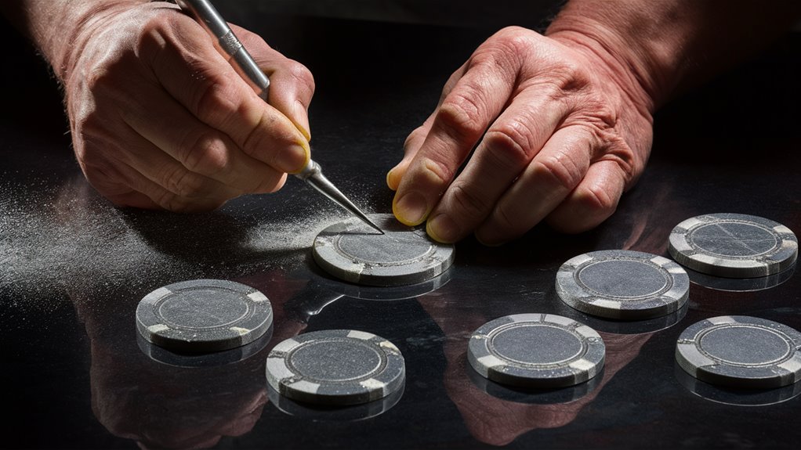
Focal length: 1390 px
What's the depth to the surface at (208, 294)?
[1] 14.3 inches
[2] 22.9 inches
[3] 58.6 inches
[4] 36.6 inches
[1]
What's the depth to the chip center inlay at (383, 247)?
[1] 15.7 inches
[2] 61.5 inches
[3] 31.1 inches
[1]
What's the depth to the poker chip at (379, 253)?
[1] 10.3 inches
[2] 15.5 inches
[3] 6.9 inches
[2]
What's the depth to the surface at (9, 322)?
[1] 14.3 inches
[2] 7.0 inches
[1]
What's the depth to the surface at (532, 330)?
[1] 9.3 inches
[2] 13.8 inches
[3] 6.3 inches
[2]
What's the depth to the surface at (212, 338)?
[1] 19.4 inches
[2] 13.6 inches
[2]
